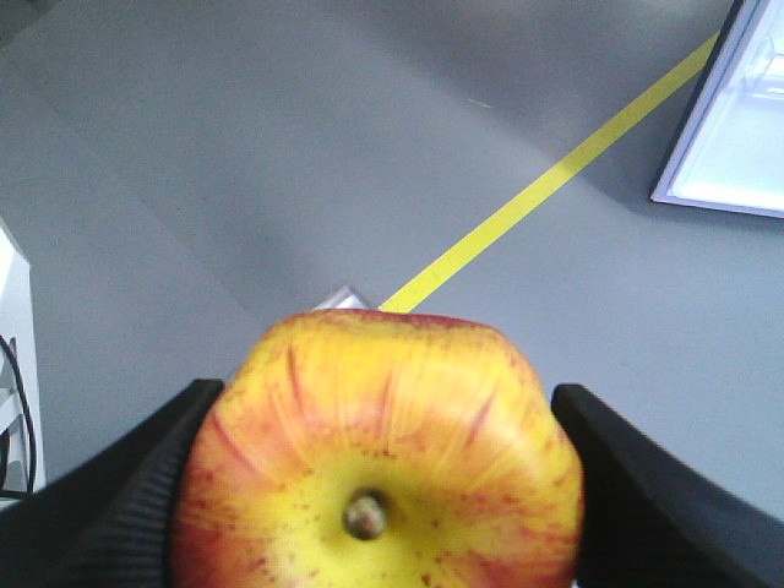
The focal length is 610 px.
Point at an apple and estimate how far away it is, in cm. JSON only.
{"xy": [390, 450], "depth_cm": 9.5}
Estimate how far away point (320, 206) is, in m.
1.43
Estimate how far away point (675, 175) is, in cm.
122.9
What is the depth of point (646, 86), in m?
1.59
